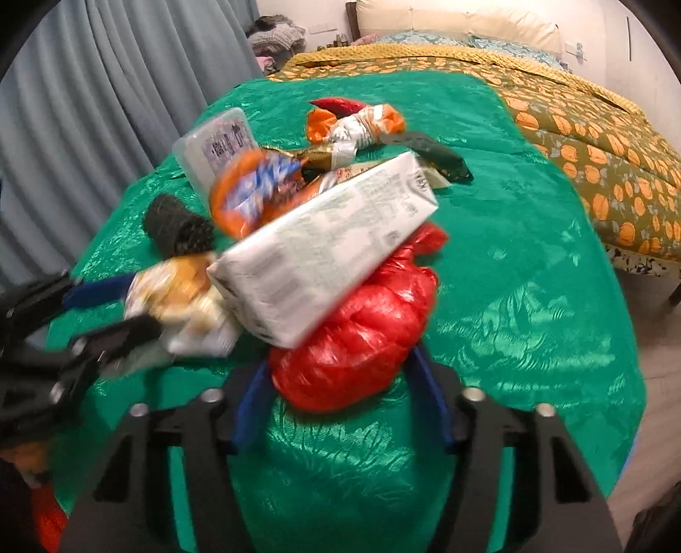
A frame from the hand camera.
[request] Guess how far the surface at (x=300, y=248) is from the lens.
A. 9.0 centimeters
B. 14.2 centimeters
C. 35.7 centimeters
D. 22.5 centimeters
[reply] A
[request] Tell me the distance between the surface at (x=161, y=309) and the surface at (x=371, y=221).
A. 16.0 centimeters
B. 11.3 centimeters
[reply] B
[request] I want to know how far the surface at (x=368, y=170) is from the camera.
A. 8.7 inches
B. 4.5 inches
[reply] B
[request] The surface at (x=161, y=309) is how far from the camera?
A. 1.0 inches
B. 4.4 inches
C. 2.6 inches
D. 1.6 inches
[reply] B
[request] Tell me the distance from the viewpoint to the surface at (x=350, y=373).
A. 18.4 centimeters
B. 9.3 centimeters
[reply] B
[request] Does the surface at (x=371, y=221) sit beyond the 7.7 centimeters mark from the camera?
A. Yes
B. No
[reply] A
